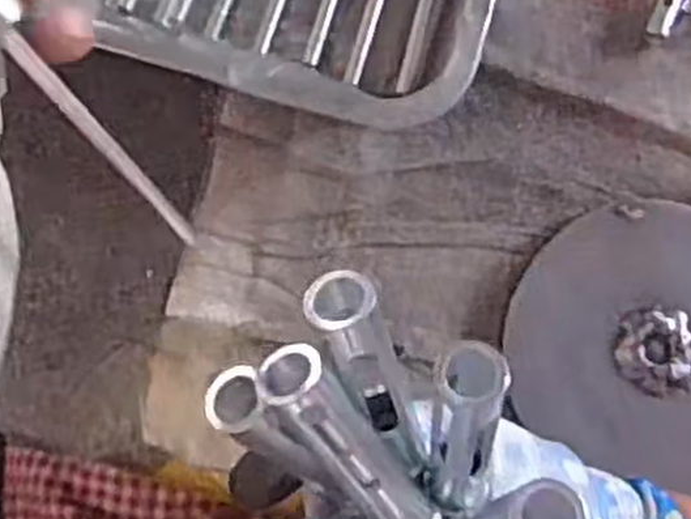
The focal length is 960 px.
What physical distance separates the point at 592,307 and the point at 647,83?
0.11m

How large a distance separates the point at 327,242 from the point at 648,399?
15.1cm

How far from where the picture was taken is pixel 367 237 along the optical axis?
0.41m

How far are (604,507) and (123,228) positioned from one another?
223 mm

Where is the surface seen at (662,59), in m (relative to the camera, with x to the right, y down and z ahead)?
(0.146, -0.092, 0.432)

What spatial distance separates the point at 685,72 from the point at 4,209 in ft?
1.06

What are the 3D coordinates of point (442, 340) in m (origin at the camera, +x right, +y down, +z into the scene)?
(0.041, 0.034, 0.406)

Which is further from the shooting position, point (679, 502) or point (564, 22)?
point (564, 22)

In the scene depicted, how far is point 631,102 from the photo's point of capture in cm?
42.6

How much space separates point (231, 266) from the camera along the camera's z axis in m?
0.41

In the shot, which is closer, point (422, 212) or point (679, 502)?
point (679, 502)

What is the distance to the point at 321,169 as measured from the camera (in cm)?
41.1

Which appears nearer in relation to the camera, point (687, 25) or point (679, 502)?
point (679, 502)

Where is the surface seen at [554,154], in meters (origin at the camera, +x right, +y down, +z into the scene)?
(0.093, -0.046, 0.421)

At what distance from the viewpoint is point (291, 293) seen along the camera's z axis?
405 mm

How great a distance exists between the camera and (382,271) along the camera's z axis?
1.338ft

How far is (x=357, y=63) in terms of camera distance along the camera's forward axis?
0.40 m

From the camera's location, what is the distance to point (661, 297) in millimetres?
408

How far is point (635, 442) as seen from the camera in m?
0.40

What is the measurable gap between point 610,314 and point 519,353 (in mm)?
43

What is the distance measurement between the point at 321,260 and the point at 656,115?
16.4 cm
